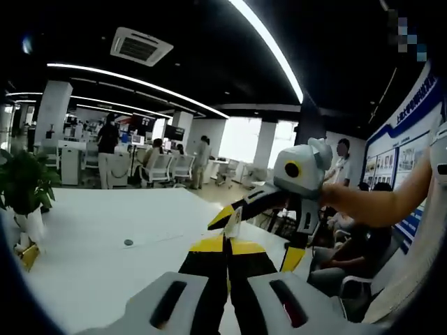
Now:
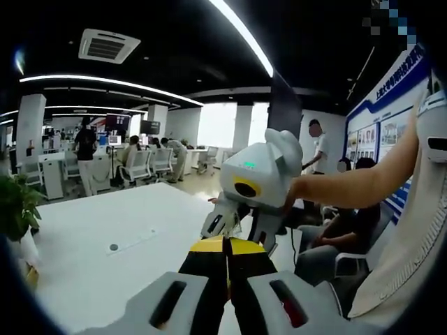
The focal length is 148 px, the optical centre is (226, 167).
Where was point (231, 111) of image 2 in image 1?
[255, 126]
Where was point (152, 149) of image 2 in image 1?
[174, 154]
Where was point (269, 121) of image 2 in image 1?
[297, 139]
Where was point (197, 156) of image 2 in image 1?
[217, 167]
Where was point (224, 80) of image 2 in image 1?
[251, 95]
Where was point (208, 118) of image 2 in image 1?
[232, 132]
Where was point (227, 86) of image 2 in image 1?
[253, 101]
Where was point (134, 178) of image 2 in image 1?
[152, 180]
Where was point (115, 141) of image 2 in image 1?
[138, 141]
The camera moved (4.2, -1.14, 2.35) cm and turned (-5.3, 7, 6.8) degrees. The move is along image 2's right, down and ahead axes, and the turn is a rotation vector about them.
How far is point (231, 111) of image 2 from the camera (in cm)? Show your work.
In image 1: (255, 126)
Lens distortion: small
Corrected for the turn = (255, 126) rotated by (5.3, -7, -6.8) degrees = (231, 109)
Parallax in y = 109 − 111 = -2 px, too small to triangulate
Depth by eye ≈ 539.7 cm
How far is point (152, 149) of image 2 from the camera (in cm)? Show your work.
In image 1: (174, 154)
Lens distortion: too large to triangulate
Depth by eye ≈ 297.3 cm
